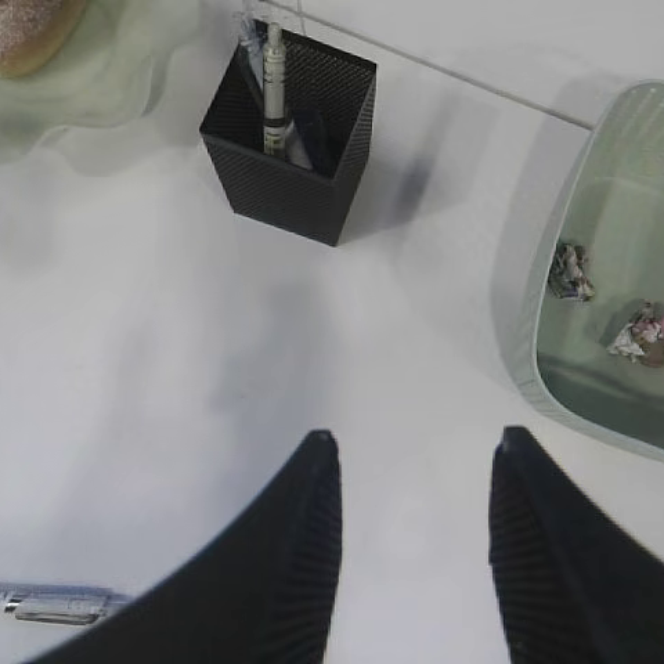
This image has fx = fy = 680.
**Question:** How far is the fingertip position from the pen holder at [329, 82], in cm? Roughly is fine. Return JSON.
**Answer:** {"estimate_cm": 31}

**Question:** How far is the blue-grey pen at [60, 605] from the end effector fingertips, in cm? Roughly is fine. Return JSON.
**Answer:** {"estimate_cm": 35}

